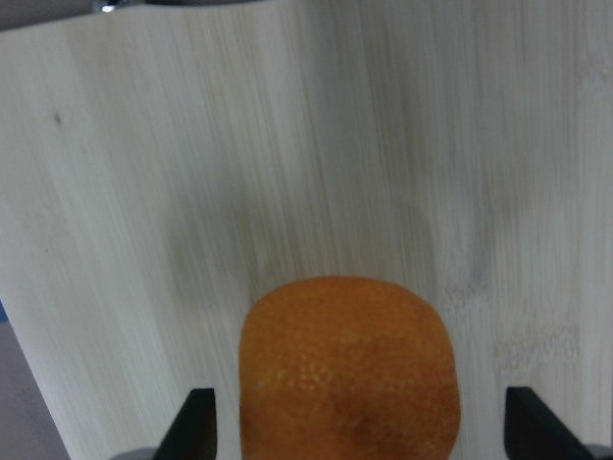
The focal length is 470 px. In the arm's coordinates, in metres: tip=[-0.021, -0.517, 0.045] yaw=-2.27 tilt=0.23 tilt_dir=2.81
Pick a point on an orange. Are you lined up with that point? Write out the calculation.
Orange: pixel (350, 386)
Spot straight below the gripper: (345, 354)
Error right in the image ≈ -0.006 m
Error up in the image ≈ 0.026 m, after correcting for the viewing angle (in raw pixels, the point is below the landing spot)
Image right, in the arm's axes = (cos(yaw), sin(yaw)) = (cos(-2.27), sin(-2.27)) = (-0.644, -0.765)
Image up, in the arm's axes = (-sin(yaw), cos(yaw)) = (0.765, -0.644)
Move = error right × image right + error up × image up = -0.006 × (-0.644, -0.765) + 0.026 × (0.765, -0.644) = (0.024, -0.012) m
Target = tip + move = (-0.021, -0.517) + (0.024, -0.012) = (0.003, -0.529) m
Distance to move = √(0.024² + (-0.012)²) = 0.027 m
Lined up (within 0.02 m)? 0.027 ≥ 0.02, so no
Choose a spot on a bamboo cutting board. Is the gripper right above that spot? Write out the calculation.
Bamboo cutting board: pixel (413, 136)
Spot straight below the gripper: (345, 354)
Error right in the image ≈ 0.022 m
Error up in the image ≈ 0.085 m
Image right, in the arm's axes = (cos(yaw), sin(yaw)) = (cos(-2.27), sin(-2.27)) = (-0.644, -0.765)
Image up, in the arm's axes = (-sin(yaw), cos(yaw)) = (0.765, -0.644)
Move = error right × image right + error up × image up = 0.022 × (-0.644, -0.765) + 0.085 × (0.765, -0.644) = (0.051, -0.072) m
Target = tip + move = (-0.021, -0.517) + (0.051, -0.072) = (0.030, -0.589) m
Distance to move = √(0.051² + (-0.072)²) = 0.088 m
Lined up (within 0.02 m)? 0.088 ≥ 0.02, so no
